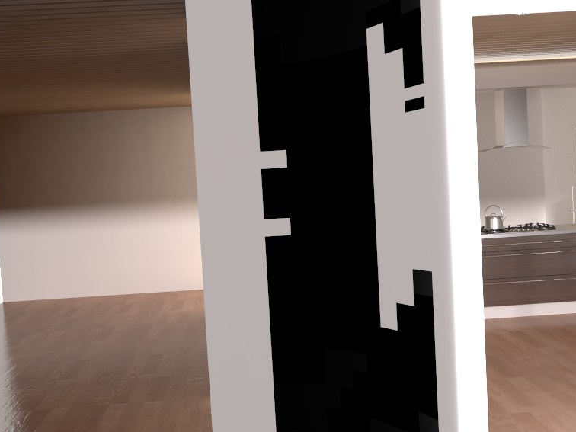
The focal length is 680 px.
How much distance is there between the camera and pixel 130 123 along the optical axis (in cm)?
974

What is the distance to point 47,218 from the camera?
32.0 ft

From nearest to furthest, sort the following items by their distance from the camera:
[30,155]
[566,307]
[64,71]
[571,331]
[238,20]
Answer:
[238,20]
[64,71]
[571,331]
[566,307]
[30,155]

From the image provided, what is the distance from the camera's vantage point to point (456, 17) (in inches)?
141

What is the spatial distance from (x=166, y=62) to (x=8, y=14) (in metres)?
2.06

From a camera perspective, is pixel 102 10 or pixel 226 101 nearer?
pixel 226 101

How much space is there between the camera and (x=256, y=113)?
3.53m

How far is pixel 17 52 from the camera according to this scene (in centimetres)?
493

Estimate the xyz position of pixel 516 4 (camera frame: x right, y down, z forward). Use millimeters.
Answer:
(1216, -1127, 3629)

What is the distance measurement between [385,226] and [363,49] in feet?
3.09

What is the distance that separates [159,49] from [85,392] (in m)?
2.82

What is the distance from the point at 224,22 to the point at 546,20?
9.09 feet

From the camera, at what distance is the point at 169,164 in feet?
32.2

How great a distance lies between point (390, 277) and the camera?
12.0 feet

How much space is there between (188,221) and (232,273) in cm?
643

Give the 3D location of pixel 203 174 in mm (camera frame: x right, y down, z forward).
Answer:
(-443, -216, 3534)

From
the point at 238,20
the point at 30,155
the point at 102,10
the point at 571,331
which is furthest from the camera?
the point at 30,155

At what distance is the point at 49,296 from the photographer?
32.2 ft

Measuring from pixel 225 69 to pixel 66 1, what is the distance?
3.17ft

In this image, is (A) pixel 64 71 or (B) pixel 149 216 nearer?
(A) pixel 64 71

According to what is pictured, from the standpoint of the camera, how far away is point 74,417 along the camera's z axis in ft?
16.0

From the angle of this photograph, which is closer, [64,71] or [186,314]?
[64,71]

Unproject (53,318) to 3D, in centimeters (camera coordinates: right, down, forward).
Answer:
(-297, 129, 846)
